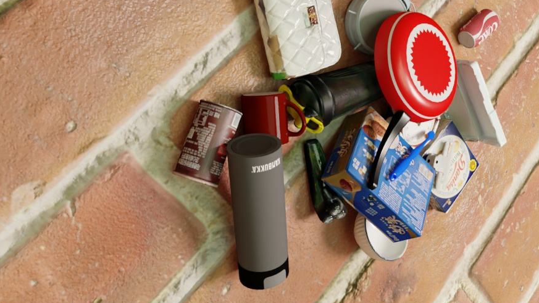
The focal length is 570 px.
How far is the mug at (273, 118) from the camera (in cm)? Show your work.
Edge pixels: (242, 118), (305, 118)
Real size across the line of sight ≈ 10.4 cm
Size in pixels = 305 − 242 = 63 px
Distance = focal length × real size ÷ size in pixels = 570 × 10.4 ÷ 63 = 94.1 cm
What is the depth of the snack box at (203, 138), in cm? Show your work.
Edge pixels: (221, 104), (195, 180)
Real size across the line of sight ≈ 12.4 cm
Size in pixels = √((221 − 195)² + (180 − 104)²) = 80 px
Distance = focal length × real size ÷ size in pixels = 570 × 12.4 ÷ 80 = 88.3 cm
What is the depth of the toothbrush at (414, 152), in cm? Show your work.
Edge pixels: (435, 132), (389, 180)
Real size across the line of sight ≈ 12.3 cm
Size in pixels = √((435 − 389)² + (180 − 132)²) = 66 px
Distance = focal length × real size ÷ size in pixels = 570 × 12.3 ÷ 66 = 106.2 cm
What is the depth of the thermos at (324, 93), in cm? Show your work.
Edge pixels: (299, 107), (374, 65)
Real size across the line of sight ≈ 15.3 cm
Size in pixels = √((374 − 299)² + (107 − 65)²) = 86 px
Distance = focal length × real size ÷ size in pixels = 570 × 15.3 ÷ 86 = 101.4 cm
